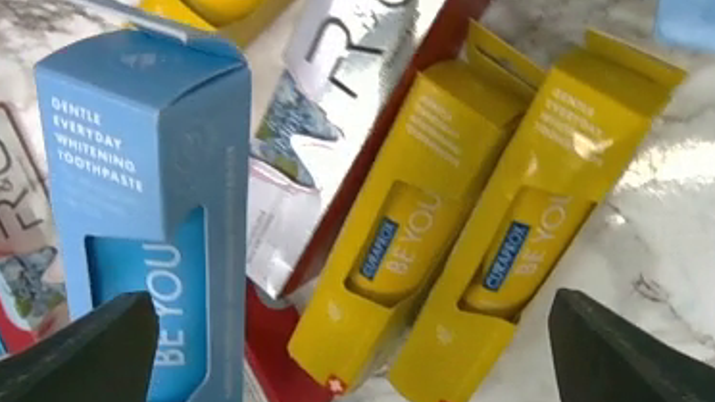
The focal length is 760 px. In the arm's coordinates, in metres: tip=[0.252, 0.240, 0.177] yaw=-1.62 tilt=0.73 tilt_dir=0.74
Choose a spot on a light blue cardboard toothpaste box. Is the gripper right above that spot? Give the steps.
Light blue cardboard toothpaste box: pixel (147, 102)
Spot straight below the gripper: (567, 147)
Gap right in the image: about -0.048 m
Gap up in the image: about 0.037 m
Image right, in the arm's axes = (cos(yaw), sin(yaw)) = (cos(-1.62), sin(-1.62)) = (-0.049, -0.999)
Image up, in the arm's axes = (-sin(yaw), cos(yaw)) = (0.999, -0.049)
Move = gap right * image right + gap up * image up = -0.048 * (-0.049, -0.999) + 0.037 * (0.999, -0.049) = (0.039, 0.046) m
Target = tip + move = (0.252, 0.240) + (0.039, 0.046) = (0.291, 0.286) m
Distance to move = sqrt(0.039^2 + 0.046^2) = 0.060 m
Lined up (within 0.02 m)? 0.060 >= 0.02, so no
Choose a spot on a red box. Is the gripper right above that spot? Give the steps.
Red box: pixel (283, 401)
Spot straight below the gripper: (567, 147)
Gap right in the image: about -0.131 m
Gap up in the image: about -0.150 m
Image right, in the arm's axes = (cos(yaw), sin(yaw)) = (cos(-1.62), sin(-1.62)) = (-0.049, -0.999)
Image up, in the arm's axes = (-sin(yaw), cos(yaw)) = (0.999, -0.049)
Move = gap right * image right + gap up * image up = -0.131 * (-0.049, -0.999) + (-0.150) * (0.999, -0.049) = (-0.143, 0.138) m
Target = tip + move = (0.252, 0.240) + (-0.143, 0.138) = (0.109, 0.378) m
Distance to move = sqrt((-0.143)^2 + 0.138^2) = 0.199 m
Lined up (within 0.02 m)? 0.199 >= 0.02, so no
